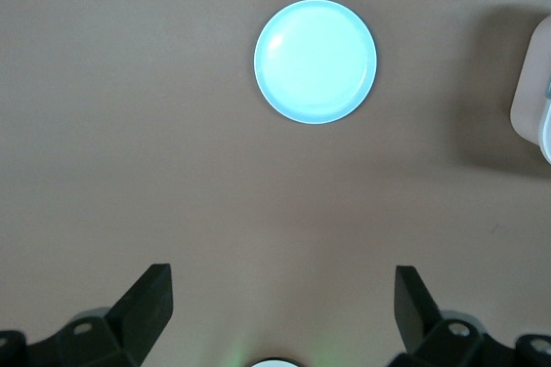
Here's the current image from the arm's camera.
the light blue plate at (316, 61) measured width - 18 cm.
the light blue plate at (316, 61) depth estimate - 59 cm.
